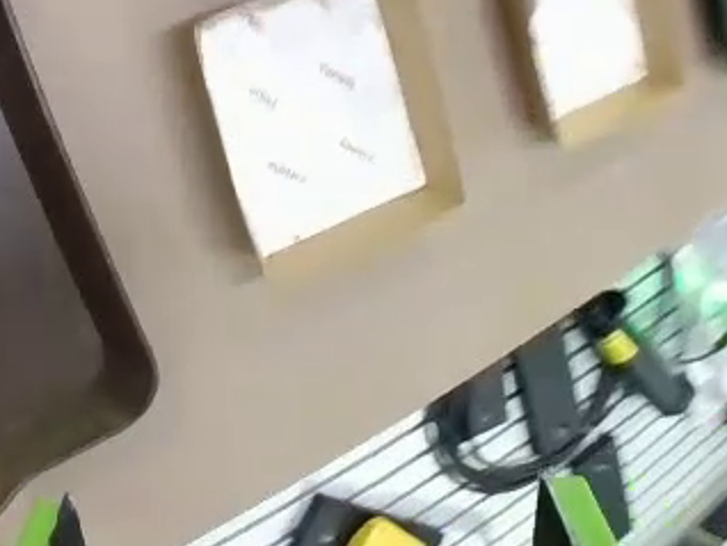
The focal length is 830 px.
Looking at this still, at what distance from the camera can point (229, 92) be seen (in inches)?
16.39

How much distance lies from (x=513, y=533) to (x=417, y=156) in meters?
0.492

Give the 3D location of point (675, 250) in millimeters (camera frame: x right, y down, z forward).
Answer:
(334, -23, 843)

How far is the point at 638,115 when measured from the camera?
549 millimetres

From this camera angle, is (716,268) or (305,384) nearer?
(305,384)

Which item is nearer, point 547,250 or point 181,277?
point 181,277

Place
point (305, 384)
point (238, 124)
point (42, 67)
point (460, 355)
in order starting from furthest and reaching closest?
point (460, 355) > point (305, 384) > point (238, 124) > point (42, 67)

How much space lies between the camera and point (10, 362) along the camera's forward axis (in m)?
0.386

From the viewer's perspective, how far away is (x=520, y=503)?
32.11 inches

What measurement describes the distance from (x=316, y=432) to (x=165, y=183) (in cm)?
17.8

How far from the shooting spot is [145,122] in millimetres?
398

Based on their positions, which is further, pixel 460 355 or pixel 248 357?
pixel 460 355

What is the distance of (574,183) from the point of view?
0.554 metres

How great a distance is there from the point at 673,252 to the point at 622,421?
191 millimetres

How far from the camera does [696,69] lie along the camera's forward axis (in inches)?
23.72

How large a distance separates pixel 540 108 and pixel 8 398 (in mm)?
356

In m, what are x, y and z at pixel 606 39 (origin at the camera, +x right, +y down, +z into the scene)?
(0.170, -0.160, 0.542)

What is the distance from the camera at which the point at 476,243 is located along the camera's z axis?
522 millimetres

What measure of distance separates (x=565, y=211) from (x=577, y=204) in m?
0.011

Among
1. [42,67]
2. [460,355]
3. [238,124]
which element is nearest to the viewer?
[42,67]

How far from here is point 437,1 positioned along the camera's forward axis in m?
0.471

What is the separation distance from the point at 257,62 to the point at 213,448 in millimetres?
216

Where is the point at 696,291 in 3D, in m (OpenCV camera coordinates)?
(0.371, 0.022, 0.875)
